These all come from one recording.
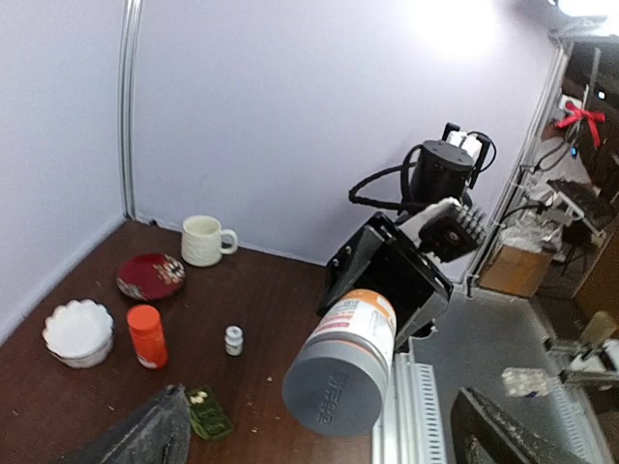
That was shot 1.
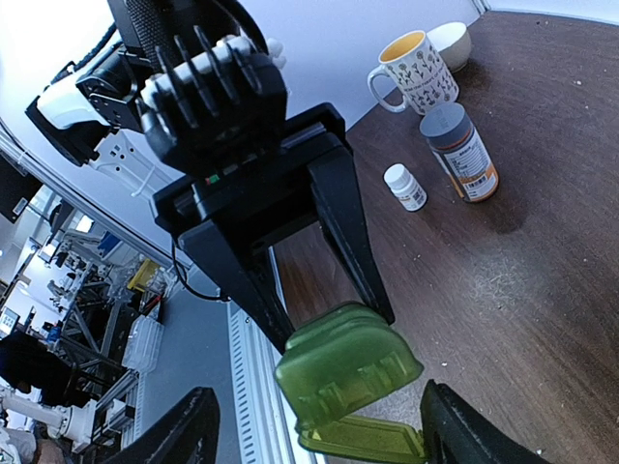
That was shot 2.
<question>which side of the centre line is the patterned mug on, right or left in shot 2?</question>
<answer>Right.</answer>
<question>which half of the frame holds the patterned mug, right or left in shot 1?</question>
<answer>Left.</answer>
